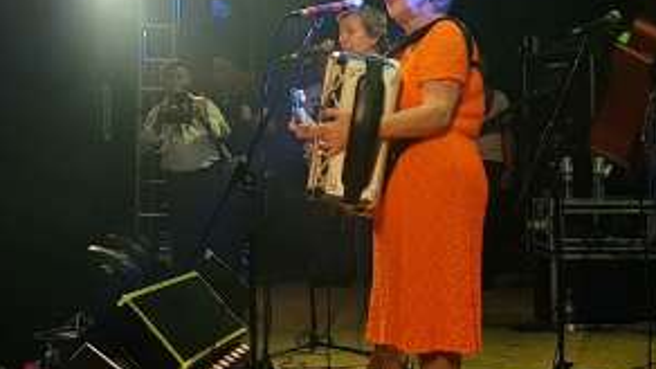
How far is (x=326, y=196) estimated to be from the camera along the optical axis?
2.88 m

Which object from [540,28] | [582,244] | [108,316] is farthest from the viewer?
[540,28]

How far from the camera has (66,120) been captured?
8042 millimetres

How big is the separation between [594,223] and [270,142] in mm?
2889

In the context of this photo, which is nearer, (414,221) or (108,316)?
(414,221)

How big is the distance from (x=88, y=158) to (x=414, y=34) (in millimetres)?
5498

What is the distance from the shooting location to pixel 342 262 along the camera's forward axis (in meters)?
8.85

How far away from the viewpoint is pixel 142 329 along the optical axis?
3384mm

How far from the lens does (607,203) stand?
20.9 ft

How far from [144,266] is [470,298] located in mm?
2425

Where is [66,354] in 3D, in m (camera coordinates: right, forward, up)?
(-1.40, 4.84, -0.90)

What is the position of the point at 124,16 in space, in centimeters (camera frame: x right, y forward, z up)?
(-170, 732, 141)

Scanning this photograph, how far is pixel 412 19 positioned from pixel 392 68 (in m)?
0.23

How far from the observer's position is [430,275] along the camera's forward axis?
2.75m

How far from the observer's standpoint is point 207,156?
677 cm

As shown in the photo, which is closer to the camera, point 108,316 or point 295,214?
point 108,316

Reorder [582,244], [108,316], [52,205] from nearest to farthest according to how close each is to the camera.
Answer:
1. [108,316]
2. [582,244]
3. [52,205]

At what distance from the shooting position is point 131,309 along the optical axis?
340 cm

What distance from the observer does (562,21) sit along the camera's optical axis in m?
10.5

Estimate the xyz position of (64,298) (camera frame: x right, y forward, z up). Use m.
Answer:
(-2.20, 7.50, -0.94)

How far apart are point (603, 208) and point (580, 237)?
0.91ft

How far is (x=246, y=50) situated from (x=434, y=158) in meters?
8.96

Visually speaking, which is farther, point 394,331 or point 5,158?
point 5,158
